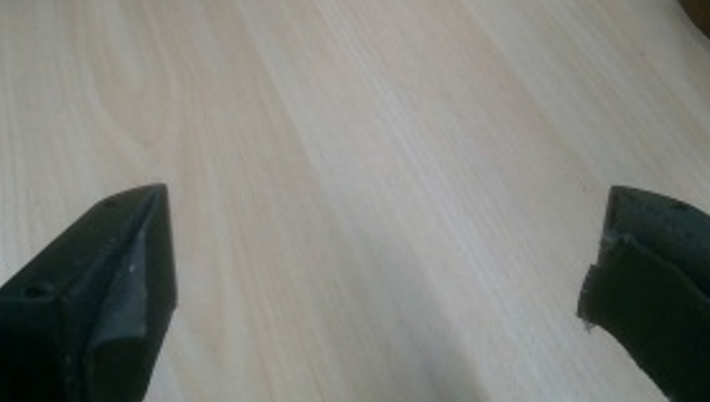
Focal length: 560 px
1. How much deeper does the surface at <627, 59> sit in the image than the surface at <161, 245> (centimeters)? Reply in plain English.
Measured from the camera, the surface at <627, 59> sits behind the surface at <161, 245> by 11.2 cm.
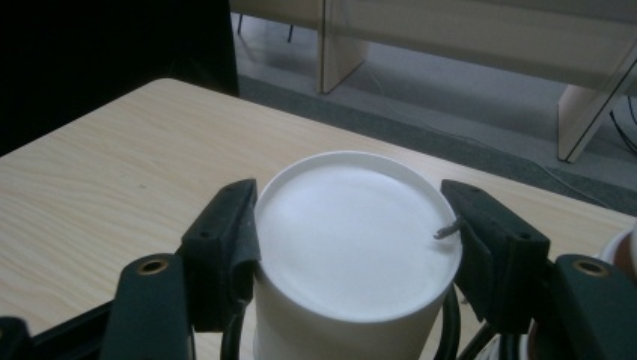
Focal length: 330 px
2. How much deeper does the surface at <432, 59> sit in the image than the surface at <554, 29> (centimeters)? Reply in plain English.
Measured from the camera, the surface at <432, 59> sits behind the surface at <554, 29> by 100.0 cm.
